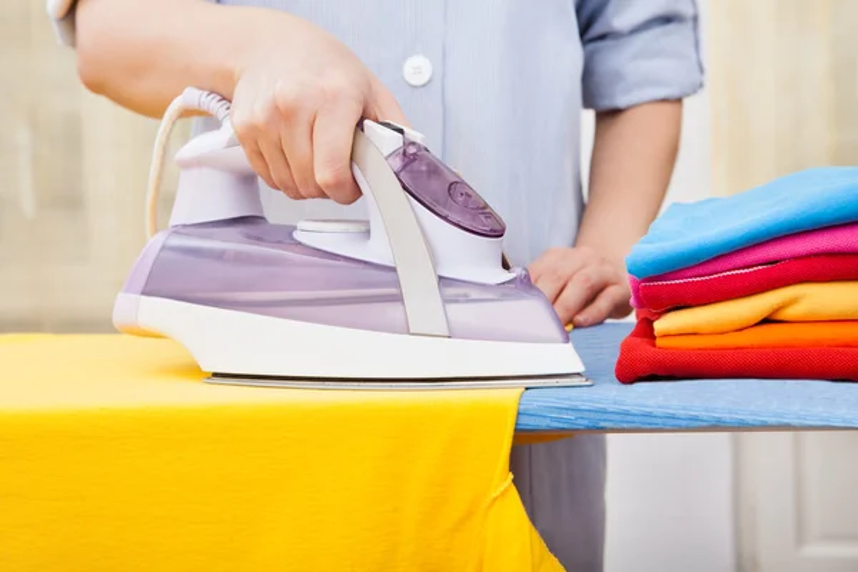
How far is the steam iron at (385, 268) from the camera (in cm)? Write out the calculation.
Edge pixels: (118, 295), (590, 382)
Physical size across the view ≈ 26.9 cm
Size in pixels = √((590 - 118)² + (382 - 295)²) = 480 px
Focal length ≈ 2050 px
Distance = focal length · physical size / size in pixels = 2050 · 26.9 / 480 = 114.9 cm
